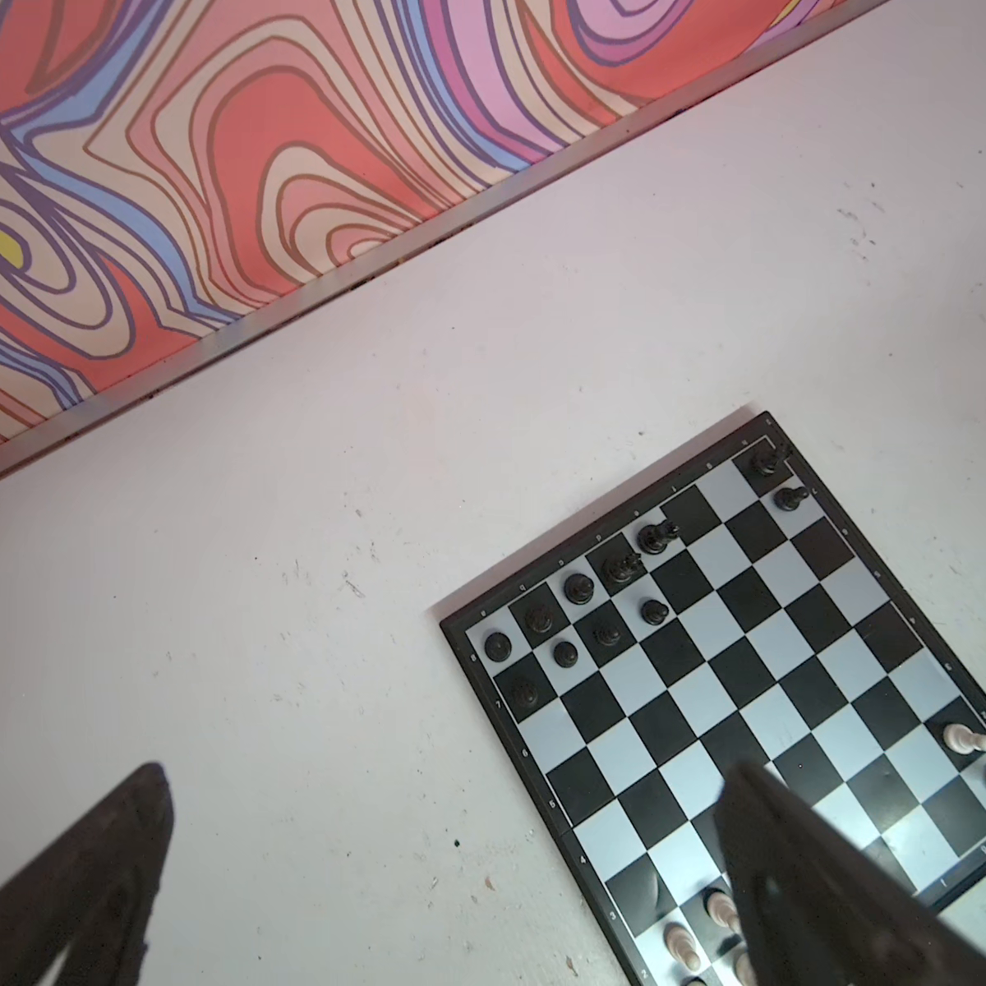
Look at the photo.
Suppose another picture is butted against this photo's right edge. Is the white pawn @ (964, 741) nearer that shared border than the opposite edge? yes
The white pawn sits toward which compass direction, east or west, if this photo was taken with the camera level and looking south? west
